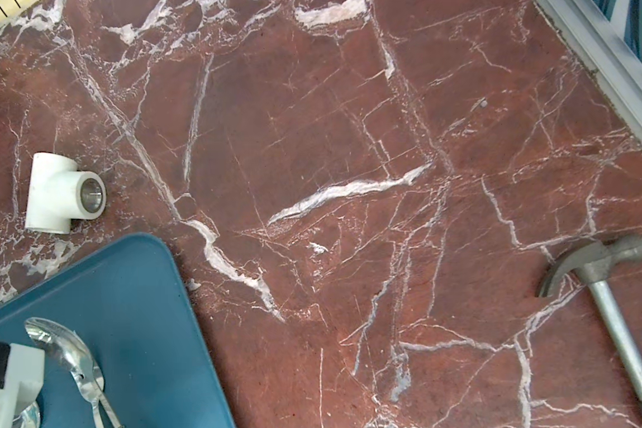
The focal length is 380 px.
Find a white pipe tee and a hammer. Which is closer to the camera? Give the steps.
White pipe tee: pixel (61, 193), depth: about 30.8 cm
Hammer: pixel (640, 381), depth: about 22.7 cm
Depths: 22.7 < 30.8
Closer: hammer
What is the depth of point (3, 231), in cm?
36.1
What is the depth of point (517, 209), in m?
0.27
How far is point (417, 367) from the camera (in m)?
0.27
